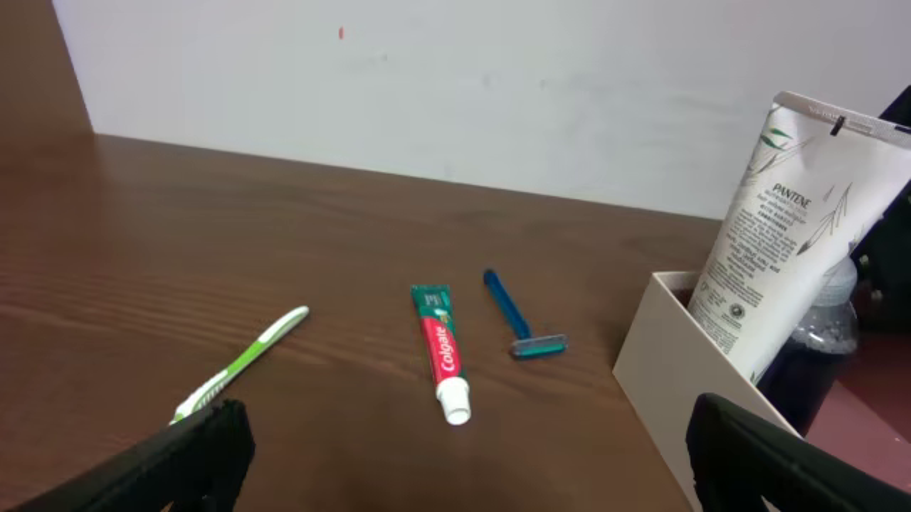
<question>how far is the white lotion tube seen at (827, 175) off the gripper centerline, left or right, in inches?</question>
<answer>Right 6.6 inches.</answer>
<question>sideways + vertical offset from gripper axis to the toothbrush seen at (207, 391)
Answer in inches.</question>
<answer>Left 6.2 inches, down 5.1 inches.</answer>
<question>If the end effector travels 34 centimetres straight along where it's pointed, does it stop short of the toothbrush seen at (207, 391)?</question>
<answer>No.</answer>
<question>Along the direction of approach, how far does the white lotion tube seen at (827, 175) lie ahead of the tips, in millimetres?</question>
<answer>133 millimetres.</answer>
